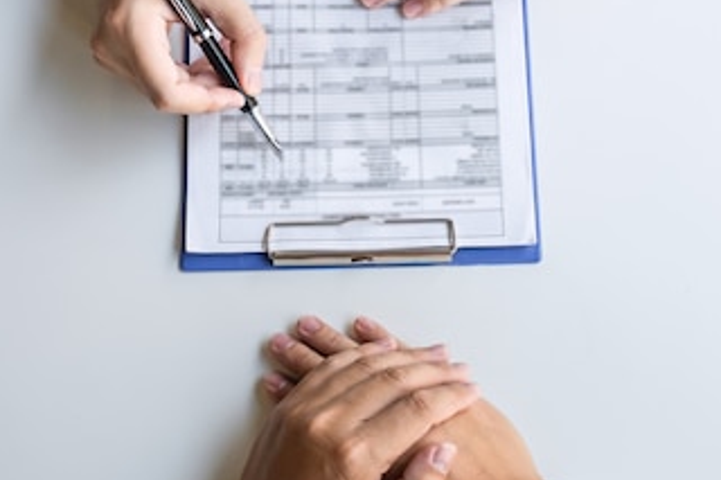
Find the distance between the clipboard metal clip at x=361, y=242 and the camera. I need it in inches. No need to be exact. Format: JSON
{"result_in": 33}

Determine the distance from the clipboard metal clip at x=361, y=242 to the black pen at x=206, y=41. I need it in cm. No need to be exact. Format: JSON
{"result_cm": 16}

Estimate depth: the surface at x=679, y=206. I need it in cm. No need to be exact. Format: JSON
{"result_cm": 85}

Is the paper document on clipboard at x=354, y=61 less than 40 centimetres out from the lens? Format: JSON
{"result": false}

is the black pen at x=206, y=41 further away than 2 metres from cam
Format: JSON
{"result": false}

